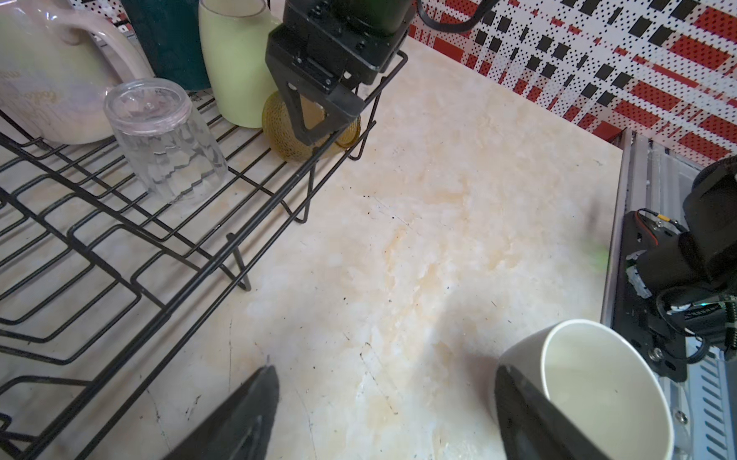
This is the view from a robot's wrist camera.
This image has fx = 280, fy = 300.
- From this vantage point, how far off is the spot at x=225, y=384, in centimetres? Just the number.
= 23.2
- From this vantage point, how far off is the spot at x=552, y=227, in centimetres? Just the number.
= 34.8
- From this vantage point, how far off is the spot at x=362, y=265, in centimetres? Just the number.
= 29.3
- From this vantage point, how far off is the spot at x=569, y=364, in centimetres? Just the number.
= 21.8
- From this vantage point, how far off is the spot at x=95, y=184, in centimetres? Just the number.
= 30.6
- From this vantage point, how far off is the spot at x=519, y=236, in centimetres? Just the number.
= 33.4
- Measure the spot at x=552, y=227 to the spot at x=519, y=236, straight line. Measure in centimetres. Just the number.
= 5.5
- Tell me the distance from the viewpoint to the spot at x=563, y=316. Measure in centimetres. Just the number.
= 29.0
